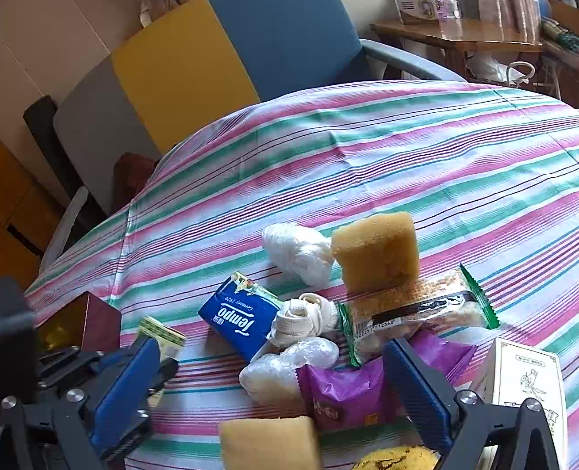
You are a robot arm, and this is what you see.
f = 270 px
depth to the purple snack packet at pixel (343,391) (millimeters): 133
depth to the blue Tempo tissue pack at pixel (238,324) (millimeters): 195
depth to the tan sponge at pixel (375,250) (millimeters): 166
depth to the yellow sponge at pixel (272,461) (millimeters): 113
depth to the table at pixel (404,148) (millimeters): 301
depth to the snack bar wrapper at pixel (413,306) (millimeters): 160
